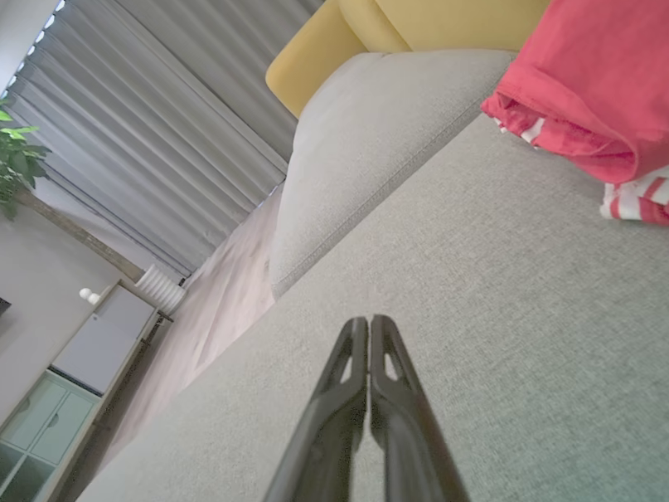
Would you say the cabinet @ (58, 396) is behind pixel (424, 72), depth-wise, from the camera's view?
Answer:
Yep.
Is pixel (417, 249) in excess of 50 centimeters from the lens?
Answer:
Nope.
